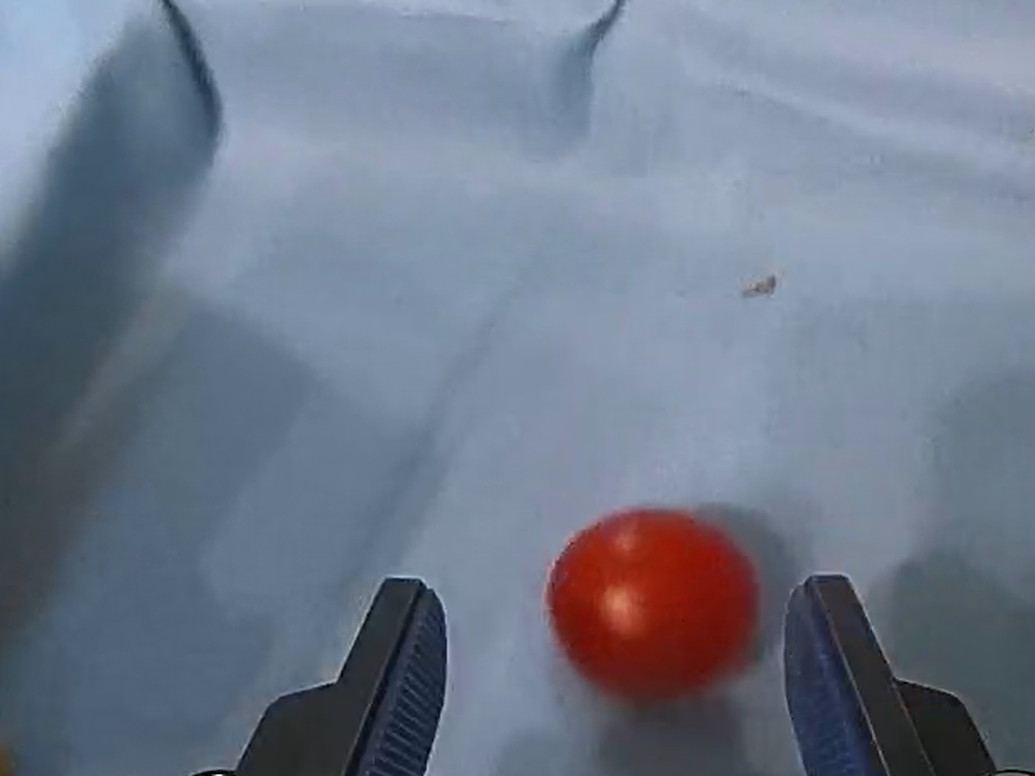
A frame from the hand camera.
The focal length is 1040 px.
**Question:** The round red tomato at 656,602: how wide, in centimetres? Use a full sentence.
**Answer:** The real width of the round red tomato at 656,602 is roughly 2.9 centimetres.

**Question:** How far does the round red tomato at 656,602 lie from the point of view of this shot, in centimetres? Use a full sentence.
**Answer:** The depth of the round red tomato at 656,602 is 13.3 centimetres.

